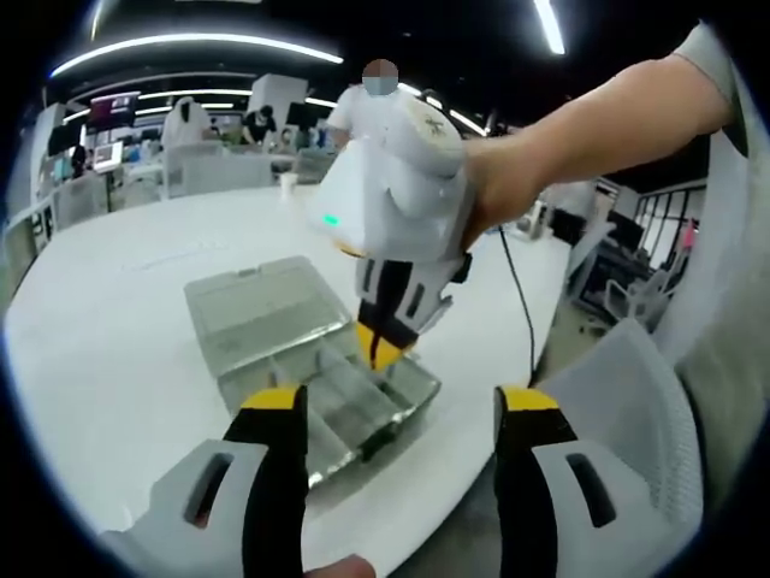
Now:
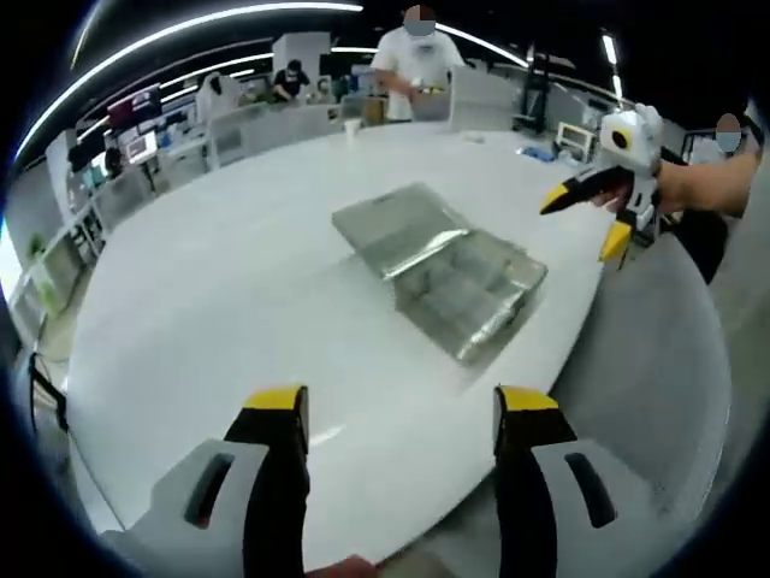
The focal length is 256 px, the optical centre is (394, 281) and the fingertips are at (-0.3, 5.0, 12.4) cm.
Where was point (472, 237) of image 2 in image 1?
[351, 331]
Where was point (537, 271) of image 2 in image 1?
[427, 385]
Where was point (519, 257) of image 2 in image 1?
[407, 365]
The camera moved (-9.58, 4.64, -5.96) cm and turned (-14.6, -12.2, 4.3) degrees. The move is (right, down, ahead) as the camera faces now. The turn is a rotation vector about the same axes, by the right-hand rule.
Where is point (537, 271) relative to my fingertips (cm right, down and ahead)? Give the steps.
Match in image 1: (427, 385)
Lens distortion: too large to triangulate
Depth by eye ≈ 28.7 cm
Right of the camera ≈ 17.9 cm
Down from the camera ≈ -1.2 cm
From the fingertips = (right, down, depth) - fingertips = (17.9, -1.2, 28.7) - (-0.3, 5.0, 12.4) = (18.2, -6.2, 16.3) cm
Is that point where the fingertips would close? no
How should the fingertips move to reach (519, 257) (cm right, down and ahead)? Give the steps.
Match in image 1: (407, 365)
Lens distortion: too large to triangulate
Depth by eye ≈ 30.5 cm
Right of the camera ≈ 16.2 cm
Down from the camera ≈ -3.1 cm
From the fingertips = (right, down, depth) - fingertips = (16.2, -3.1, 30.5) - (-0.3, 5.0, 12.4) = (16.5, -8.1, 18.1) cm
Is that point where the fingertips would close? no
